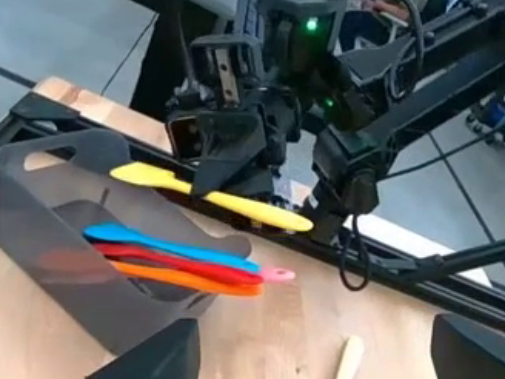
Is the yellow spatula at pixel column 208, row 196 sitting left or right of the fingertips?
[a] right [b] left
b
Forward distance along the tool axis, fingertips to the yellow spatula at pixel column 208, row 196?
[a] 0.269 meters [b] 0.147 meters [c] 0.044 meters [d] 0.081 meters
a
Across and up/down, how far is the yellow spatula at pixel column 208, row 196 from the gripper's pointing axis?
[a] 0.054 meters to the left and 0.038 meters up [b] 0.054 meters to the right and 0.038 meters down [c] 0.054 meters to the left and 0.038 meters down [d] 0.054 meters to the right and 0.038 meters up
c
